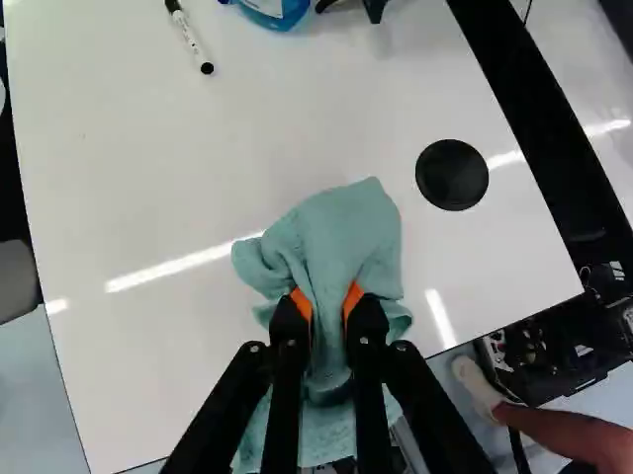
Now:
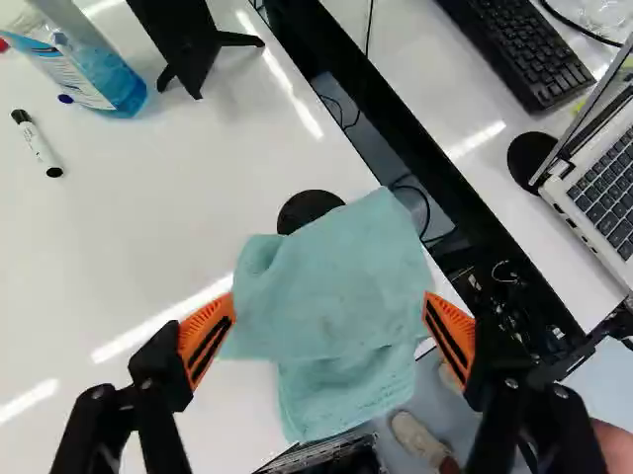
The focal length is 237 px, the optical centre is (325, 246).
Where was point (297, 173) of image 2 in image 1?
[442, 122]
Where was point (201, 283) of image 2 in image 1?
hidden
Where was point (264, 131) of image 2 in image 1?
[416, 74]
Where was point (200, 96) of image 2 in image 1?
[378, 20]
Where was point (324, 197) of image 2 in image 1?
[464, 150]
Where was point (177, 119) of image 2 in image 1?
[332, 44]
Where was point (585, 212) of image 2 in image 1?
out of view
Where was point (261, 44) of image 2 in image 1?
out of view
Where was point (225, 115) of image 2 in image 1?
[379, 49]
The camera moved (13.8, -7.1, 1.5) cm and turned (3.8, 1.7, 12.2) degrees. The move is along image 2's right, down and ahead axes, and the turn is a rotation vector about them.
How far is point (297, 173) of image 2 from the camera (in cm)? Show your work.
Same point in image 1: (442, 122)
Lens distortion: small
With the camera's turn undone = (442, 122) rotated by (-3.8, -1.7, -12.2) degrees = (404, 123)
Disparity in x = 404 - 297 = 107 px
Pixels from centre = 404 - 325 = 79 px
Depth = (focal length * move right - pixels from centre * move ahead) / disparity = (237 * 13.8 - 79 * 1.5) / 107 = (3270.6 - 118.5) / 107 = 3152.1 / 107 = 29.5 cm
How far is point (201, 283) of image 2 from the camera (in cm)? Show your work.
Same point in image 1: hidden, so can't triangulate
Depth ~ 26.8 cm
